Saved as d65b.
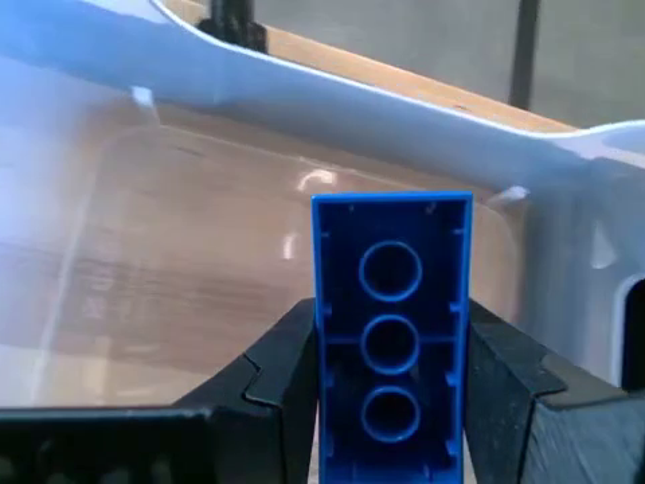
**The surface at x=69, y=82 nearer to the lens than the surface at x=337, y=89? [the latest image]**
No

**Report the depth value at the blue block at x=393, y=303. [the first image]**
9.0 cm

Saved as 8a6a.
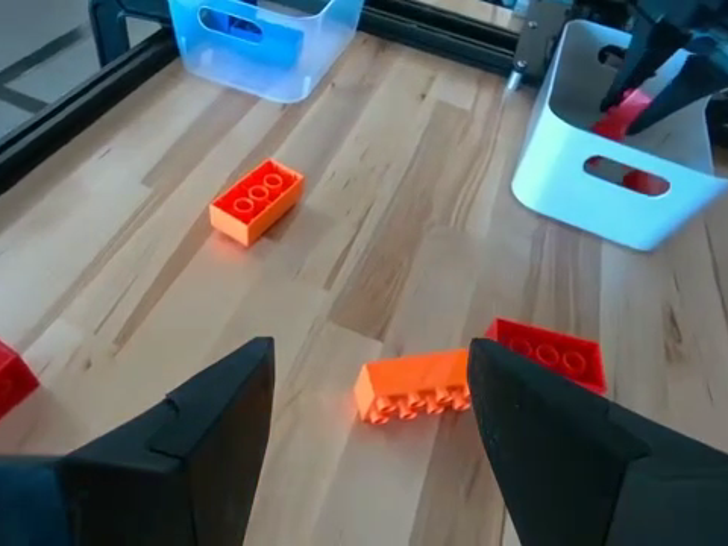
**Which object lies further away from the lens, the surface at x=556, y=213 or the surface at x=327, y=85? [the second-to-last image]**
The surface at x=556, y=213

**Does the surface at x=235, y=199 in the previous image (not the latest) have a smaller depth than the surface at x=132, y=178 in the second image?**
Yes

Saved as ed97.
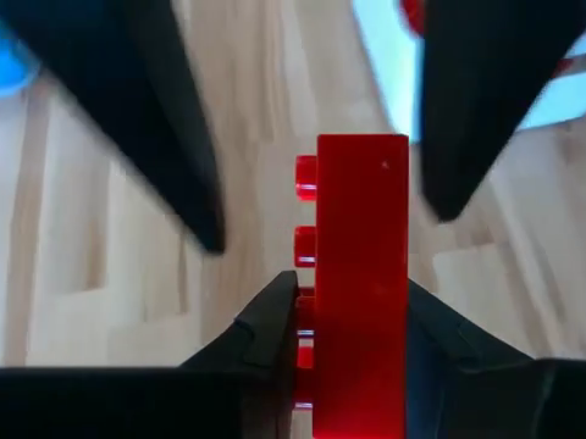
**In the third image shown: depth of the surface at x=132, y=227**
22.8 cm

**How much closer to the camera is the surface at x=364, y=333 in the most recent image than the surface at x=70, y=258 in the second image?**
21.3 cm

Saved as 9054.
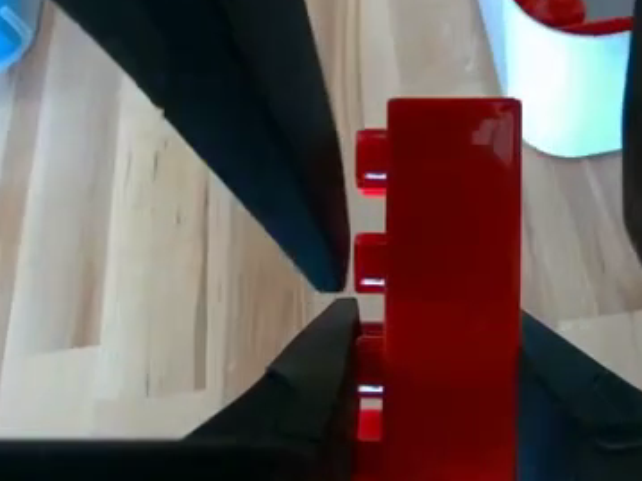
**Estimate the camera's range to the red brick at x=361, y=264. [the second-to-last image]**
8.2 cm

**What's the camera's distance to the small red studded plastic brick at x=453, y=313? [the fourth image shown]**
8.0 cm

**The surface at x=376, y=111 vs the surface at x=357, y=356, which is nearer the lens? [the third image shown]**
The surface at x=357, y=356

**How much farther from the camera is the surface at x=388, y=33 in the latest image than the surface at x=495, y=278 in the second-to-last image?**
6.1 cm

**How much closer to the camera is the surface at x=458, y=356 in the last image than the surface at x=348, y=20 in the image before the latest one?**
18.5 cm

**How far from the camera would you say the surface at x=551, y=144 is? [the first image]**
13.7 cm

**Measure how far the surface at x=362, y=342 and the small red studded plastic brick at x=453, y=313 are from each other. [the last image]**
1.5 cm

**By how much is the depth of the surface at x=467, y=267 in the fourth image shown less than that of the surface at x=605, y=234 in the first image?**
8.7 cm

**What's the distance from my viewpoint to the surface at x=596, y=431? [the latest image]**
5.9 cm

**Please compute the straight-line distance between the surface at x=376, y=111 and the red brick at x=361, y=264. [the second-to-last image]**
17.4 cm

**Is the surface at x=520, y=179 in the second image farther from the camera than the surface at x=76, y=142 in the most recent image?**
Yes

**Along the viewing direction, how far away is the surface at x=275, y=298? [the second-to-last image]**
8.7 cm

